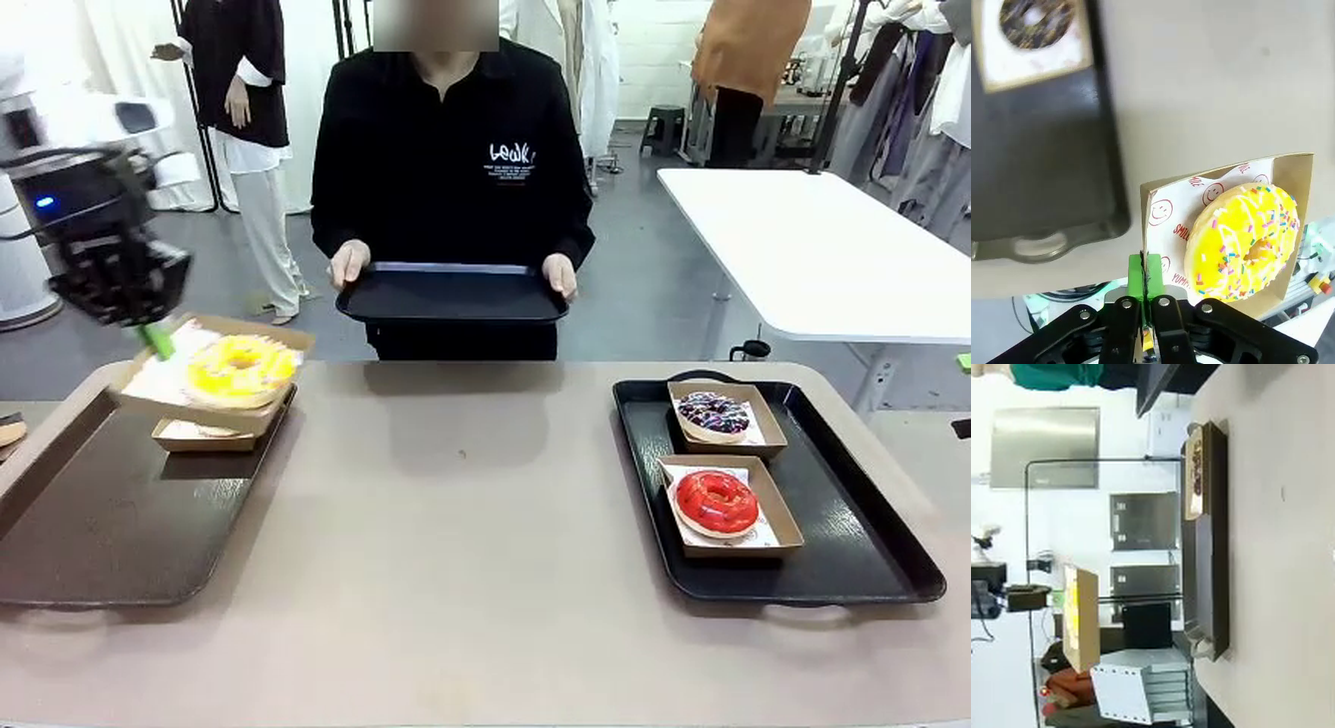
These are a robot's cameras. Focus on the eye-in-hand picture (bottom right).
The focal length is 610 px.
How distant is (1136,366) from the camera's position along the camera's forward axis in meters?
2.901

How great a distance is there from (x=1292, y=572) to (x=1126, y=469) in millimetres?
3880

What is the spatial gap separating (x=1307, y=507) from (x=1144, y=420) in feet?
13.006

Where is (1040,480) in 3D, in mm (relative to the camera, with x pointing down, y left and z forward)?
(-480, 829, 4407)

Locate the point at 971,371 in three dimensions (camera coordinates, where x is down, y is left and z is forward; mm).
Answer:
(-903, 966, 3010)

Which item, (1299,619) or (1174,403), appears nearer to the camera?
(1299,619)

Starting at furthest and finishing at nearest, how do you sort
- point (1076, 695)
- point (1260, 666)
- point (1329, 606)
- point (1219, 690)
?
1. point (1076, 695)
2. point (1219, 690)
3. point (1260, 666)
4. point (1329, 606)

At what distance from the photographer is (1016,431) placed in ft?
14.443

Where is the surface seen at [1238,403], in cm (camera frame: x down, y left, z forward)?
(-21.0, -12.0, 87.4)

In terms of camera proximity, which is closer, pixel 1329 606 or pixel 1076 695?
pixel 1329 606

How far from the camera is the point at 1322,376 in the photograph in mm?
563

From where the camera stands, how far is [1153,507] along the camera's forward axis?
4.470 metres

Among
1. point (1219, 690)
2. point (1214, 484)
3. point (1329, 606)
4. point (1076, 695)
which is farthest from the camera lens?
point (1076, 695)

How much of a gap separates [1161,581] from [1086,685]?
938 mm

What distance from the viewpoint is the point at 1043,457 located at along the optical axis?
14.478 ft

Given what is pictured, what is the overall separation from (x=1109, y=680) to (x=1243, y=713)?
1438 mm

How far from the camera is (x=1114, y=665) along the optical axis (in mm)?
2247

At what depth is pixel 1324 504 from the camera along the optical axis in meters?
0.565

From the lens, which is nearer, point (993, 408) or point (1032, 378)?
point (1032, 378)

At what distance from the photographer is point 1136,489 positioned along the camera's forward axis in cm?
446.0

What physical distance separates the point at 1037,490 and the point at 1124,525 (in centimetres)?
69.3

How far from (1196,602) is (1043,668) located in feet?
10.649

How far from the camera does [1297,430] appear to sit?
63.1cm
